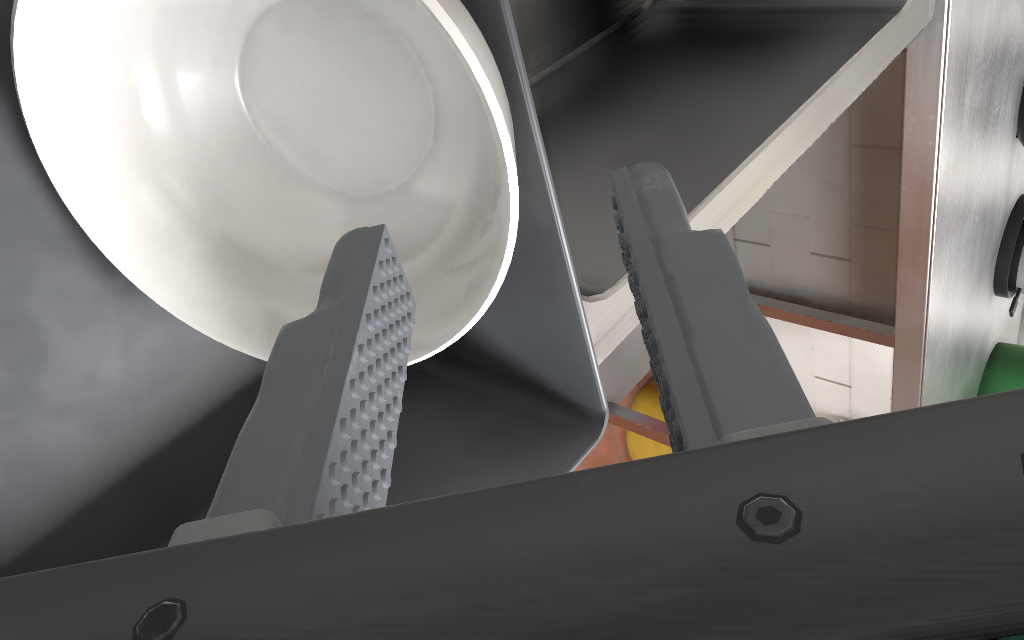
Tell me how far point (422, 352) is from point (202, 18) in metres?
0.12

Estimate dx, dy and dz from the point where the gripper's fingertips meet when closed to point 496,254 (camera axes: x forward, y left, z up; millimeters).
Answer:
(63, 3, 3)

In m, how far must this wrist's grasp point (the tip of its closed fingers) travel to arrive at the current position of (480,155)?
0.10

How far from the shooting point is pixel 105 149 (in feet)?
0.80

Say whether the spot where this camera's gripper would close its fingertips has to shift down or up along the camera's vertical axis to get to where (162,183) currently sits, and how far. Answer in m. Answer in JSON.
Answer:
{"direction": "up", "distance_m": 0.031}

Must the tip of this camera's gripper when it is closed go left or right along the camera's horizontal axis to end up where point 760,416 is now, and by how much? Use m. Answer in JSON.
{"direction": "right", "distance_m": 0.028}

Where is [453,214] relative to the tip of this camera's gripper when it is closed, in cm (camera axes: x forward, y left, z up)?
(10.5, 1.9, 1.9)

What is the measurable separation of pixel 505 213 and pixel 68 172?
0.14 m

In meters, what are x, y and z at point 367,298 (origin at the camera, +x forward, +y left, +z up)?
(0.128, 0.024, 0.004)

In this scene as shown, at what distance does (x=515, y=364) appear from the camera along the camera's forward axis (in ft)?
1.06

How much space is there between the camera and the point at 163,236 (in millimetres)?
261

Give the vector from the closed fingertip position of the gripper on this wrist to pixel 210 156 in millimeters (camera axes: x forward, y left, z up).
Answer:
(116, 104, 41)

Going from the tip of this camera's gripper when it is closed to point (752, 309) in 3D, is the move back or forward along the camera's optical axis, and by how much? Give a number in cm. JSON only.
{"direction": "back", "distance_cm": 5.2}

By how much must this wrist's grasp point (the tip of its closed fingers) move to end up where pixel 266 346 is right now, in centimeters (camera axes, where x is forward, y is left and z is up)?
(11.0, 8.2, -2.5)

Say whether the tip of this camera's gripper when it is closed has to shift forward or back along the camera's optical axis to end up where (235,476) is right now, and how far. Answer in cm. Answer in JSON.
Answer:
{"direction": "back", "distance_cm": 5.4}

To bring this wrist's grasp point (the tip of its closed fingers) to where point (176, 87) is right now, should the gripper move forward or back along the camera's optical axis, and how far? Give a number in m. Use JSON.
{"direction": "forward", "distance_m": 0.102}

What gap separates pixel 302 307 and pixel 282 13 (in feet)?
0.32

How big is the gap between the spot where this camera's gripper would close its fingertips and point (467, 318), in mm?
79

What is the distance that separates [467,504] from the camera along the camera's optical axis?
67 mm

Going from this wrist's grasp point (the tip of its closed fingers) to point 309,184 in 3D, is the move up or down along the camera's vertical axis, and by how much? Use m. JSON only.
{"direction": "up", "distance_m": 0.033}
